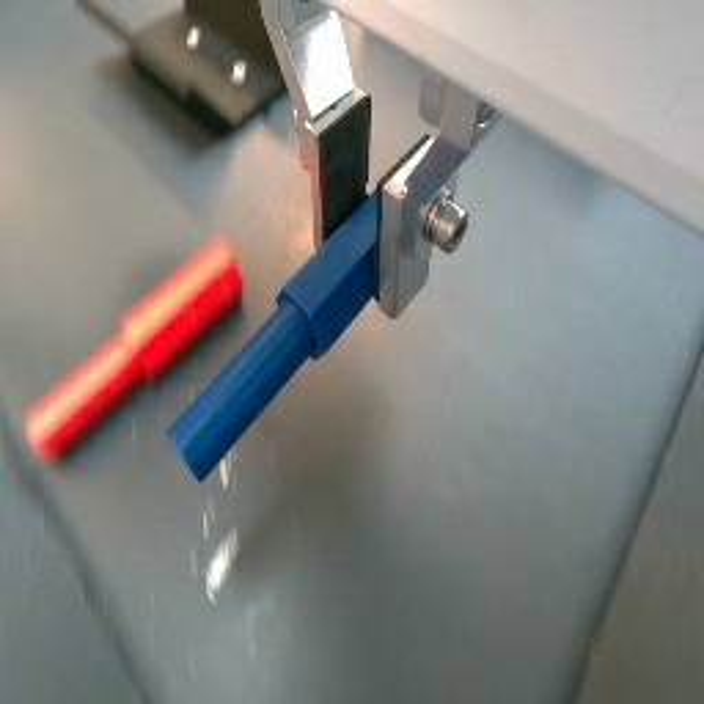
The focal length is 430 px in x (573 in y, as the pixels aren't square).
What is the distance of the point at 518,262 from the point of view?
0.783ft

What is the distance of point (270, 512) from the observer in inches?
6.84

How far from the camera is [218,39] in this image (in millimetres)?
320

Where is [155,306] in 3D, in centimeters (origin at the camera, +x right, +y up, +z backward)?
(-8.5, 1.5, -19.2)

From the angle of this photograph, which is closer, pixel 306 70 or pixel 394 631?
pixel 306 70

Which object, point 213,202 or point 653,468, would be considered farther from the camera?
point 213,202

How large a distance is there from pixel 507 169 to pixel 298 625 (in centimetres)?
23.6

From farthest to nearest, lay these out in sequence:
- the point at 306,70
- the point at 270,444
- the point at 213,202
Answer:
1. the point at 213,202
2. the point at 270,444
3. the point at 306,70

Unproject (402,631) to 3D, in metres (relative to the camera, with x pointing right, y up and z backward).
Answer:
(0.021, -0.077, -0.156)

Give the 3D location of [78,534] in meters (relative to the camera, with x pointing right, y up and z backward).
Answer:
(-0.104, -0.054, -0.167)

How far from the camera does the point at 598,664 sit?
0.14 meters

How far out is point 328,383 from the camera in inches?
7.91

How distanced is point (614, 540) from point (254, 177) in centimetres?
23.4

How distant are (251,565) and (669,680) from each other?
0.14m

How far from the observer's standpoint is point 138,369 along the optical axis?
0.19 meters

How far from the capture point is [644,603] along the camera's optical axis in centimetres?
14.9

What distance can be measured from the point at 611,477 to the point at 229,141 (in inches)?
10.09

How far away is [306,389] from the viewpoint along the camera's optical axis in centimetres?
19.9

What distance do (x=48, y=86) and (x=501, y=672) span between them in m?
0.38

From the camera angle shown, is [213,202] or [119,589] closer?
[119,589]

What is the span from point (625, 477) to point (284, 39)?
0.615 feet

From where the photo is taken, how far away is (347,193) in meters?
0.16

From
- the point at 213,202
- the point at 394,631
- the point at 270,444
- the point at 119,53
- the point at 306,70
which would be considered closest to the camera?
the point at 306,70
